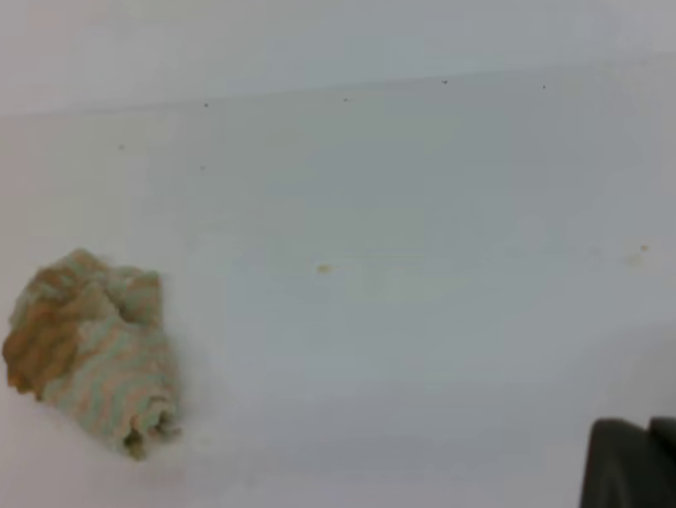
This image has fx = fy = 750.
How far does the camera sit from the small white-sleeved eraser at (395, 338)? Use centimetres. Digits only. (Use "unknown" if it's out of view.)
unknown
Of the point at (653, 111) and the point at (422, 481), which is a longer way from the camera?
point at (653, 111)
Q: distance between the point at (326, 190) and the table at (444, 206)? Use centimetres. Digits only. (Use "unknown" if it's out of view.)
5.2
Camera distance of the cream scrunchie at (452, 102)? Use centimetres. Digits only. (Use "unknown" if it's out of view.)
unknown
